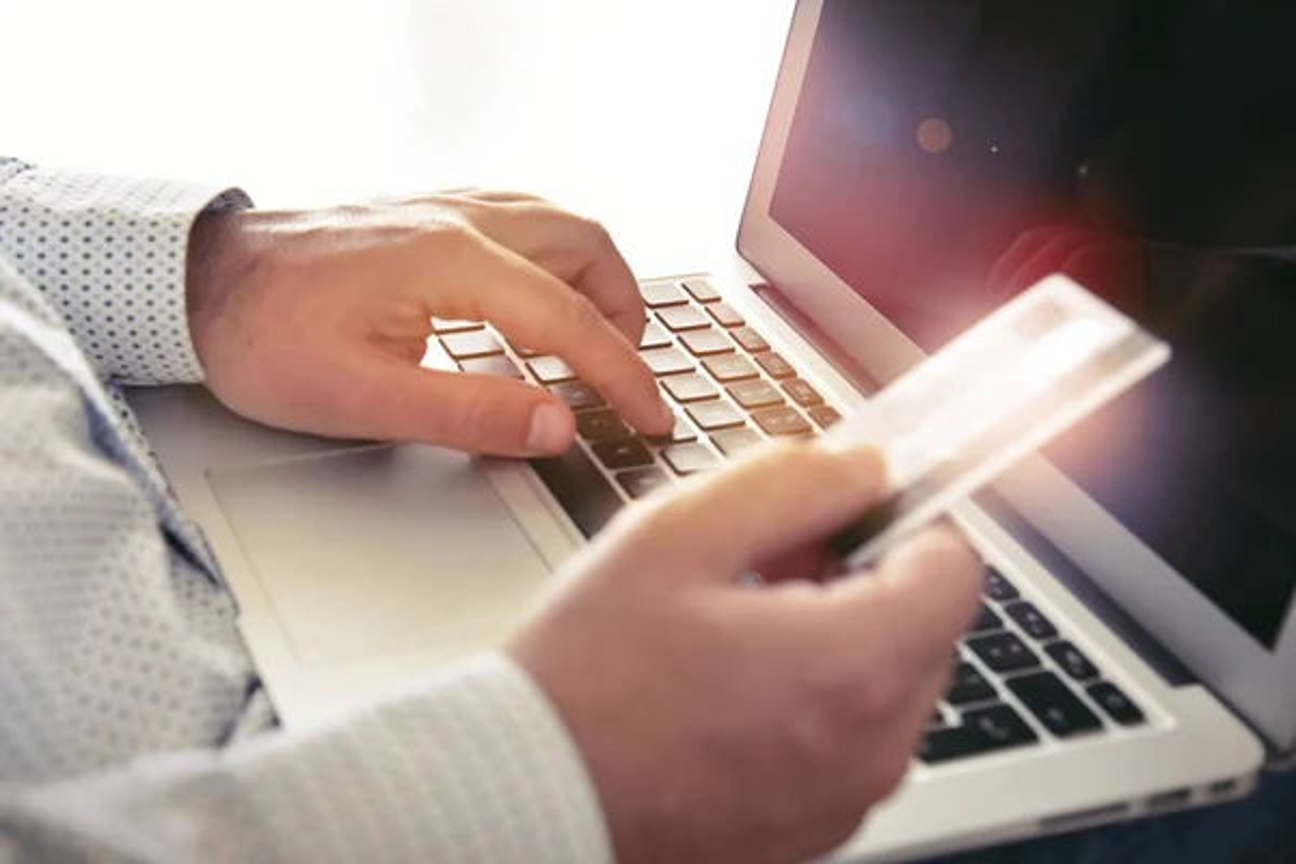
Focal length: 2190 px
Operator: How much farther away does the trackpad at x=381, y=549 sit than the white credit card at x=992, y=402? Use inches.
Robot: Around 4.0 in.
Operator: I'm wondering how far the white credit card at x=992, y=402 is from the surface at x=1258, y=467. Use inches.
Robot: Around 3.9 in.
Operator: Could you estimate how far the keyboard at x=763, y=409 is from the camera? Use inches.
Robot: Around 24.7 in.
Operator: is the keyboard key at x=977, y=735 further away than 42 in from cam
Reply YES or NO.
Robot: NO.
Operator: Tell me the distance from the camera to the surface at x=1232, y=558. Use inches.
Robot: Around 20.3 in.
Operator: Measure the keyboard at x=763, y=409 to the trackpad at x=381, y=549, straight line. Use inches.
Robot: Around 5.2 in.
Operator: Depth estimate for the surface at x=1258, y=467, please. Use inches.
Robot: Around 20.2 in.
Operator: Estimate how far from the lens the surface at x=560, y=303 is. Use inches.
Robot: Around 23.0 in.
